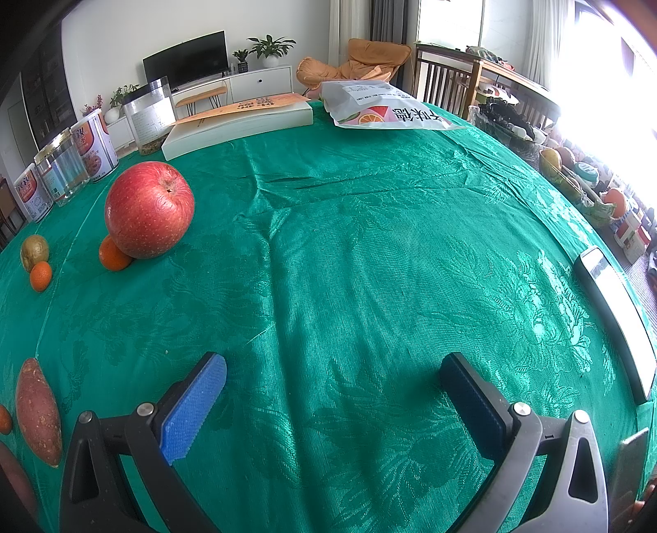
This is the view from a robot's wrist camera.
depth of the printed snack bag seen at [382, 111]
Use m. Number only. 0.239
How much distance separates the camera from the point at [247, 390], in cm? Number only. 10.3
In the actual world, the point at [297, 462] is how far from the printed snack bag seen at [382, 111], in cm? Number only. 32.1
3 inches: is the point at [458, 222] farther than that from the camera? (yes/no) Yes
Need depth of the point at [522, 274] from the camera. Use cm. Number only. 14.2
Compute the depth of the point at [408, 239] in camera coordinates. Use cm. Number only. 15.8
